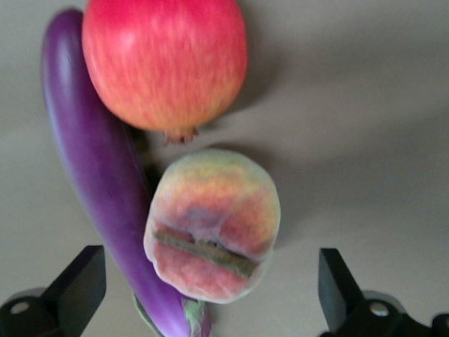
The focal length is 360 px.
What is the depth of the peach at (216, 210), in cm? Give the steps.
Actual size ≈ 7.6 cm
Opposite edges: (188, 297), (236, 153)
Size in pixels = √((236 − 188)² + (297 − 153)²) = 152 px
Distance from the camera = focal length × actual size / size in pixels = 360 × 7.6 / 152 = 18.0 cm
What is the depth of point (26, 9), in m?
0.21
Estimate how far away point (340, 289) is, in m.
0.12
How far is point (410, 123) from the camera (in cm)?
20.8
